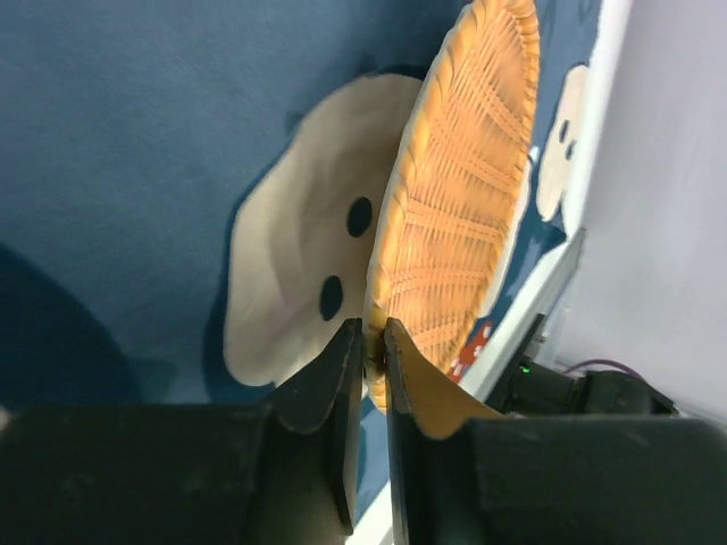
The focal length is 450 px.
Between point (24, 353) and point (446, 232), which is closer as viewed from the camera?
point (24, 353)

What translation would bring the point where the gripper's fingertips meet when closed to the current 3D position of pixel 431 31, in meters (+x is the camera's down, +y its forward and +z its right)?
(-0.107, 0.011, 0.022)

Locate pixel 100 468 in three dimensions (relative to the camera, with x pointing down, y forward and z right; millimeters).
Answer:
(14, 32, -19)

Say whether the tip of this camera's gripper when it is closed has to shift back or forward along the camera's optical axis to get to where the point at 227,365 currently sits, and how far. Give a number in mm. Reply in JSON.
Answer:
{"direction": "back", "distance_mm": 24}

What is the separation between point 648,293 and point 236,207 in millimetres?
738

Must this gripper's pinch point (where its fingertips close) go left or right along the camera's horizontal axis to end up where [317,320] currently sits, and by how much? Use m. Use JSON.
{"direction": "left", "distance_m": 0.019}

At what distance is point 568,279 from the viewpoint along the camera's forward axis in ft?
2.242

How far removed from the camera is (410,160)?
127 mm

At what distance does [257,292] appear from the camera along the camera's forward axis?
126mm

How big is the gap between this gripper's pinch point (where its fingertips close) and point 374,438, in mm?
111

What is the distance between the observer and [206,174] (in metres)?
0.102

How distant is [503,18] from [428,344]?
14.7 centimetres

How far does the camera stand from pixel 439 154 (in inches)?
6.99

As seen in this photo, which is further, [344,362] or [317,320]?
[317,320]

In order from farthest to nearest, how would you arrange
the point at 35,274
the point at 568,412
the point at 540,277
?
the point at 540,277 > the point at 568,412 > the point at 35,274

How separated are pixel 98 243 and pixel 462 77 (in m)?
0.139

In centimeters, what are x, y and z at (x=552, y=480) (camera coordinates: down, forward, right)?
(1.4, 3.0, 1.3)

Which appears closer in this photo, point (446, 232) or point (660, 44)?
point (446, 232)

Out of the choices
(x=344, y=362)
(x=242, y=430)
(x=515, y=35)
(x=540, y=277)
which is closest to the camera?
(x=242, y=430)

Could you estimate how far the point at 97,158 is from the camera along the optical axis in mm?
82

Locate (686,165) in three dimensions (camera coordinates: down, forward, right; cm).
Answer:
(-14.0, 56.9, 41.2)

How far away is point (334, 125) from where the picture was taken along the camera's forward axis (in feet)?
0.435

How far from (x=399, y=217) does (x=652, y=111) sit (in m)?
0.585

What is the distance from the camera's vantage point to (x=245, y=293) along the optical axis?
4.84 inches

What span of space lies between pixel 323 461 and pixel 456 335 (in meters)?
0.198

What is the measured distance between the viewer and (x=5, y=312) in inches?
3.02

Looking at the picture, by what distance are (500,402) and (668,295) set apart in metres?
0.379
